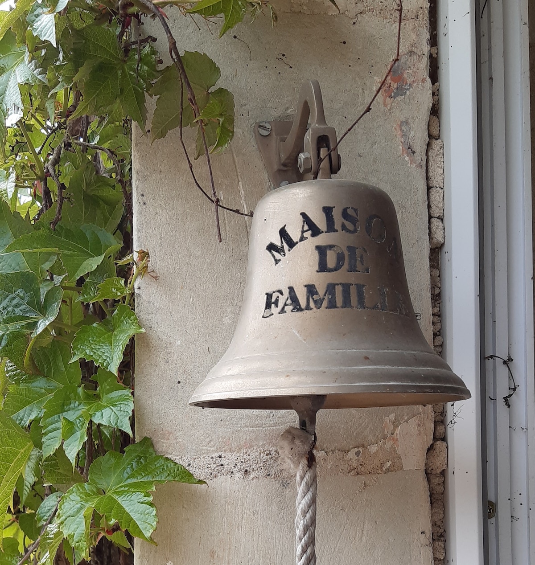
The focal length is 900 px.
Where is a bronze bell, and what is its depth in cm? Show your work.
Pixel: (325, 297)
Edges: (305, 85), (339, 406)
Size in pixels = √((339 - 305)² + (406 - 85)²) = 323 px
True size ≈ 21.5 cm
Distance from the camera = focal length · true size / size in pixels = 900 · 21.5 / 323 = 59.9 cm
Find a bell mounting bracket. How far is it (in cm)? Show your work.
Pixel: (299, 141)
Edges: (282, 185), (319, 83)
Size in pixels = √((319 - 282)² + (185 - 83)²) = 109 px
True size ≈ 8.2 cm
Distance from the camera = focal length · true size / size in pixels = 900 · 8.2 / 109 = 67.7 cm
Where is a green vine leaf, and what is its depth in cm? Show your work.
Pixel: (119, 493)
Edges: (61, 529), (172, 461)
Size in pixels = √((172 - 61)² + (529 - 461)²) = 130 px
True size ≈ 9.3 cm
Distance from the camera = focal length · true size / size in pixels = 900 · 9.3 / 130 = 64.4 cm
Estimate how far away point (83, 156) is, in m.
0.77
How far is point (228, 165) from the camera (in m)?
0.73
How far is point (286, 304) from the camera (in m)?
0.60
